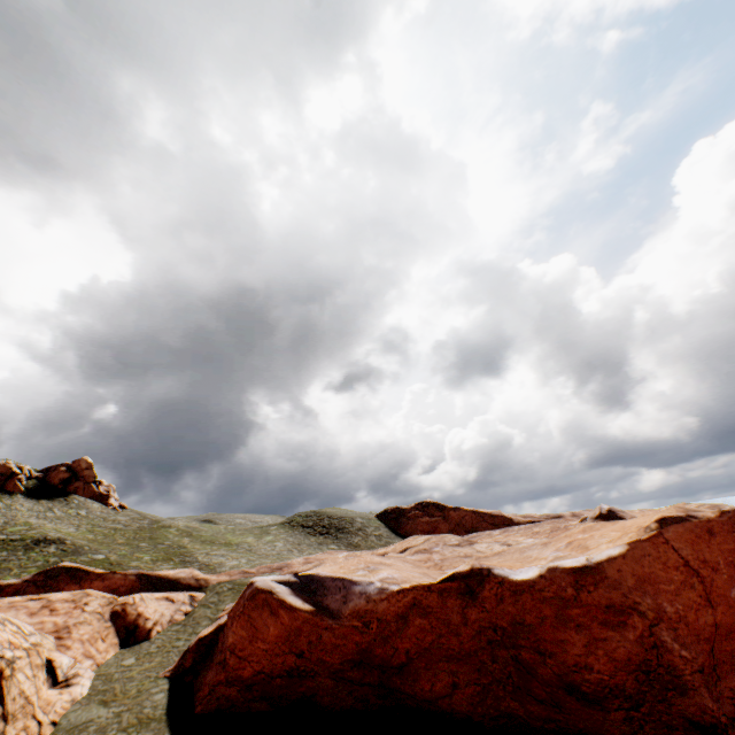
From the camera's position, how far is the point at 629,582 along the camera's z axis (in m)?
14.6

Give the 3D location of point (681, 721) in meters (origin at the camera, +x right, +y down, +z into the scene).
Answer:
(12.15, 13.71, 14.22)

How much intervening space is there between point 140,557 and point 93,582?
12204mm

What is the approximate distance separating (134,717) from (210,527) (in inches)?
1816

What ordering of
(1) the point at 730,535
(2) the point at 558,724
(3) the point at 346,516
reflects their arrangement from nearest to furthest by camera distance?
(2) the point at 558,724, (1) the point at 730,535, (3) the point at 346,516

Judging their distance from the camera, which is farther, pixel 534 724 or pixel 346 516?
pixel 346 516

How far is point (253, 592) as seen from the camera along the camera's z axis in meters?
17.7

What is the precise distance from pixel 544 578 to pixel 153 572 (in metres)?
31.1

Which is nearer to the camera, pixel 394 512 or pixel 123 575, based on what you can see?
pixel 123 575

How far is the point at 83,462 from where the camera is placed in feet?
208

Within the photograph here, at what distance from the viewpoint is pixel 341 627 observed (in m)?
16.6

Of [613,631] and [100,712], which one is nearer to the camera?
[613,631]

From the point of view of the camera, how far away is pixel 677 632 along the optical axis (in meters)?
14.4

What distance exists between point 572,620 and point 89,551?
154 feet

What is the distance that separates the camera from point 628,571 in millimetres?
14805

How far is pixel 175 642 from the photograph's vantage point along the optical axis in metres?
23.5

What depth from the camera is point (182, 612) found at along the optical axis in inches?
1072

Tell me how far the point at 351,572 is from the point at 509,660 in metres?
7.90

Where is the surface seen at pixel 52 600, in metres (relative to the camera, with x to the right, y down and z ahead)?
(-20.06, 14.80, 23.39)

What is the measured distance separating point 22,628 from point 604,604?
86.5 ft

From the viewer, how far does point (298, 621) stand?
17.0 meters

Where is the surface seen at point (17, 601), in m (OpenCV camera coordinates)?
(-21.74, 14.53, 22.84)

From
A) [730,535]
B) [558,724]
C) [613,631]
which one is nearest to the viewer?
[613,631]
